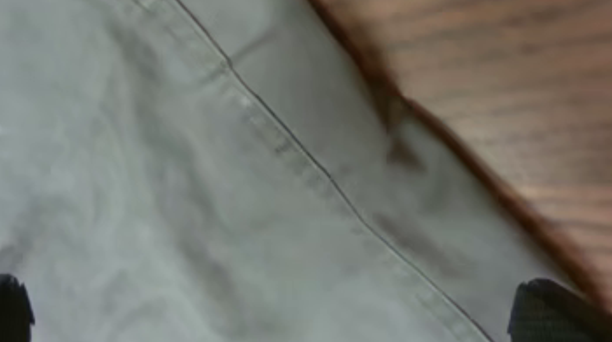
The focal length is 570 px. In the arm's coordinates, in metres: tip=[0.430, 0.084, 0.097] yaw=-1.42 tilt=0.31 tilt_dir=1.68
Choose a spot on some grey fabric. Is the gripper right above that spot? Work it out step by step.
Grey fabric: pixel (42, 95)
Where the gripper would land: (369, 85)
Error right in the image ≈ -0.133 m
Error up in the image ≈ -0.023 m
Image right, in the arm's axes = (cos(yaw), sin(yaw)) = (cos(-1.42), sin(-1.42)) = (0.150, -0.989)
Image up, in the arm's axes = (-sin(yaw), cos(yaw)) = (0.989, 0.150)
Move = error right · image right + error up · image up = -0.133 · (0.150, -0.989) + (-0.023) · (0.989, 0.150) = (-0.043, 0.128) m
New position = tip + move = (0.430, 0.084) + (-0.043, 0.128) = (0.387, 0.212) m
Length of the move = √((-0.043)² + 0.128²) = 0.135 m
Lined up (within 0.02 m)? 0.135 ≥ 0.02, so no
